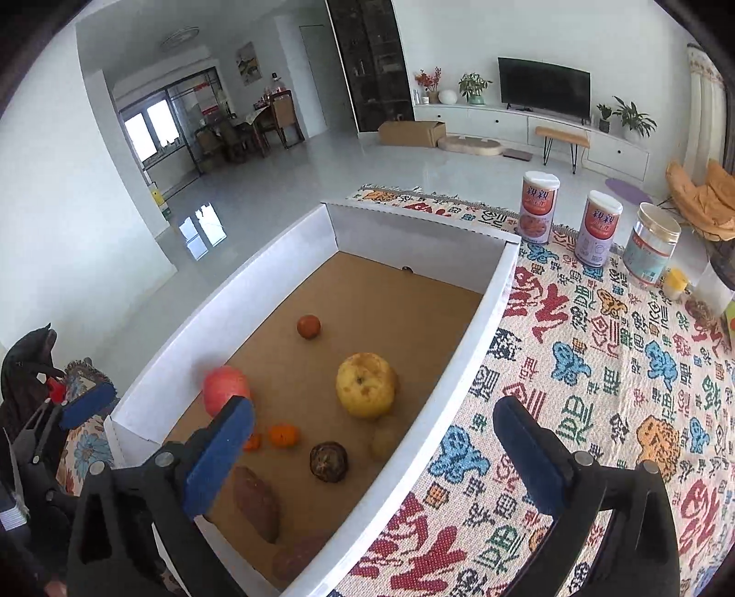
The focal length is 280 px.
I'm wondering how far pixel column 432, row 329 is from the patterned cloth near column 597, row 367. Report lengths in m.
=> 0.23
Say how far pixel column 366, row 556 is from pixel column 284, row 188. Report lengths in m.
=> 2.65
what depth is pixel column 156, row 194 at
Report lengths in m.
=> 2.51
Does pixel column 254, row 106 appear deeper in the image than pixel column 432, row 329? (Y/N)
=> Y
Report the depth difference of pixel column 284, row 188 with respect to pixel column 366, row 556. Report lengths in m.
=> 2.12
